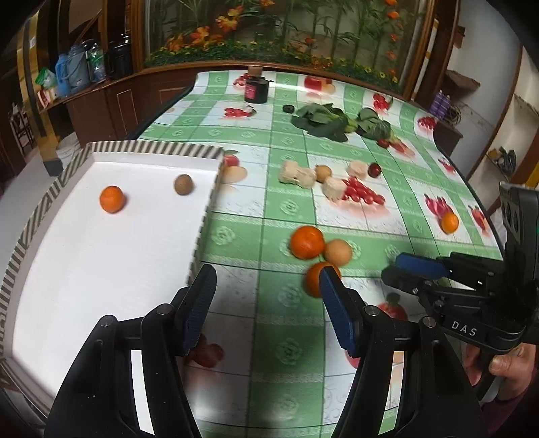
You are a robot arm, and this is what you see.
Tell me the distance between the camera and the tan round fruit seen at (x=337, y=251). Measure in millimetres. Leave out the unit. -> 180
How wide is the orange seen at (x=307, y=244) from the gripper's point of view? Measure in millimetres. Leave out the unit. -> 32
